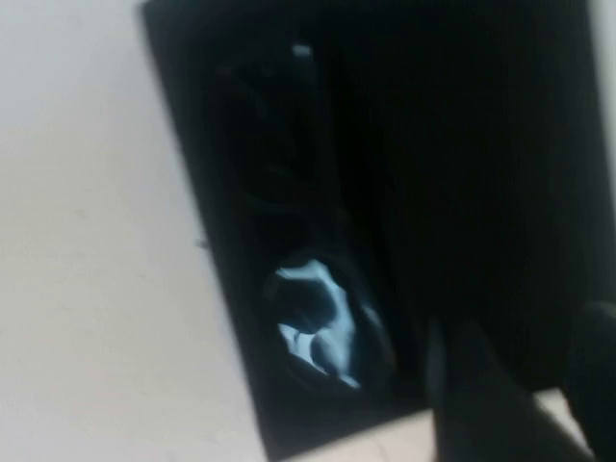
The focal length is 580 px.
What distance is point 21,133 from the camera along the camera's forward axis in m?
0.21

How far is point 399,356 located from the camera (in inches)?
8.30

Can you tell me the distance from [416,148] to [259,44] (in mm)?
64

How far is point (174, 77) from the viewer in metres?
0.18

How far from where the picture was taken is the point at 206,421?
231mm

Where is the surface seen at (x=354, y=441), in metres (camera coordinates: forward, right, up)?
(0.239, 0.023, -0.084)

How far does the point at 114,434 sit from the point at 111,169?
103 millimetres

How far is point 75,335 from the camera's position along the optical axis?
0.729 ft

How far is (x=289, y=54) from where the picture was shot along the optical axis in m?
0.19

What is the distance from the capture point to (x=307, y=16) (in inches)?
7.36

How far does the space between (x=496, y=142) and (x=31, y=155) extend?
168mm

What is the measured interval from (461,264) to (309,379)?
69mm

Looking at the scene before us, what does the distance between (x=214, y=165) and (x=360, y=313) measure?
7.3 cm

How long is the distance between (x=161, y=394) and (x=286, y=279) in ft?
0.24

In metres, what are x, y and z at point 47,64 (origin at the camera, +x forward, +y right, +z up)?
(0.209, -0.090, 0.062)

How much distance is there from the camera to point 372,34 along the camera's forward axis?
0.634 ft

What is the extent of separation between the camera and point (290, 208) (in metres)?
0.20

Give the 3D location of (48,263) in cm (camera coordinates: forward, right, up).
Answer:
(21.8, -9.4, -1.0)
